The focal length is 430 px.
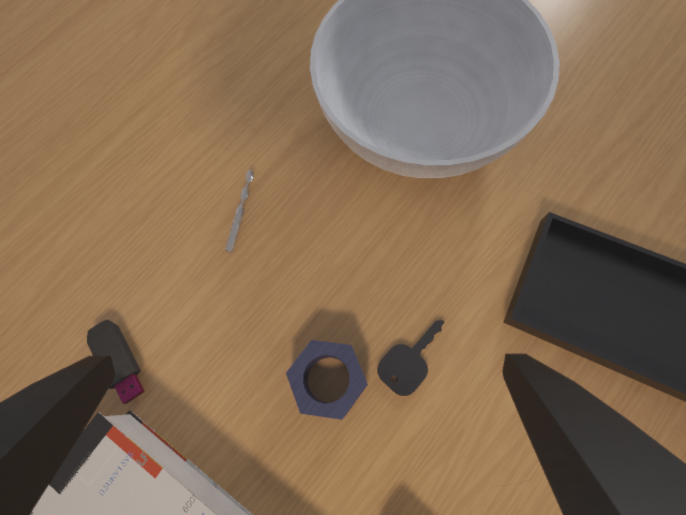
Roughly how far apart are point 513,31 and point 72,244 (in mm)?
315

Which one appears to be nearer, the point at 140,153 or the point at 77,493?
the point at 77,493

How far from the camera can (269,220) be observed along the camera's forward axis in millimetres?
279

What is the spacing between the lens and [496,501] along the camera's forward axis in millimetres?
223

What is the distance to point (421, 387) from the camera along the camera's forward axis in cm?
24.2

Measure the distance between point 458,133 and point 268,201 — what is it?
0.445 ft

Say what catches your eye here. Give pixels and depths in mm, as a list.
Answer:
- bowl (433, 81): 300 mm
- tray (605, 303): 249 mm
- nut (302, 377): 228 mm
- USB stick (122, 357): 246 mm
- key (407, 364): 243 mm

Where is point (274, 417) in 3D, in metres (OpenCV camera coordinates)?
(-0.039, 0.091, 0.242)

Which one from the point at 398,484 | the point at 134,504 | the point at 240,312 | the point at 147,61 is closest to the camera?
the point at 134,504

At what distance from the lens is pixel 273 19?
33.1 centimetres

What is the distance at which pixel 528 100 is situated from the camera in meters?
0.26

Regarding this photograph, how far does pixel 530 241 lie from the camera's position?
0.871ft

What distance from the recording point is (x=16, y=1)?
352 mm

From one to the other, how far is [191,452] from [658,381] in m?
0.26

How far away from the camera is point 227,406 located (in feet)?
0.80

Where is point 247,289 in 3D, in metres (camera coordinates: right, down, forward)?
(-0.060, 0.020, 0.266)

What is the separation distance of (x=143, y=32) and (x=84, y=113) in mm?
81

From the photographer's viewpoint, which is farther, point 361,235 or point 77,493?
point 361,235
